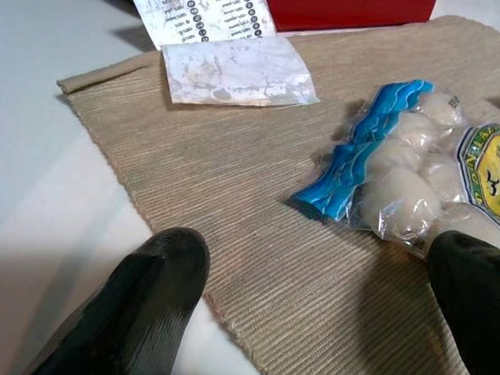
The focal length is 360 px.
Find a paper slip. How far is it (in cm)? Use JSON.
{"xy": [171, 21], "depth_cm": 19.2}
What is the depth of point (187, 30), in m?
0.20
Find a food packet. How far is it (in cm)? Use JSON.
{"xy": [415, 174], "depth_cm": 12.8}
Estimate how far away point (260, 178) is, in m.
0.14
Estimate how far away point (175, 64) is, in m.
0.18
